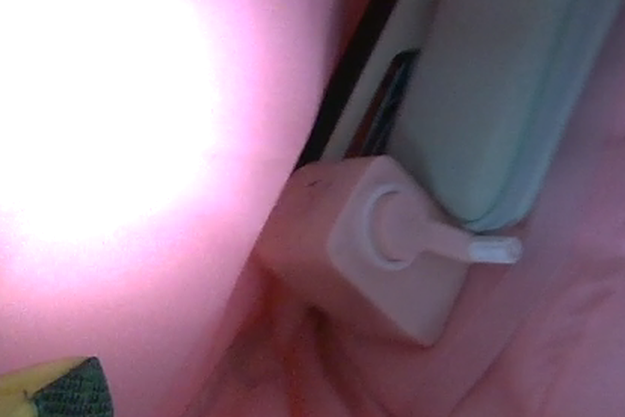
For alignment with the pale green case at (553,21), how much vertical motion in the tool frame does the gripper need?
Up by 2.9cm.
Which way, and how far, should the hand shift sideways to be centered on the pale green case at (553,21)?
Right by 6.1cm.
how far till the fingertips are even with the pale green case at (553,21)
13.1cm.
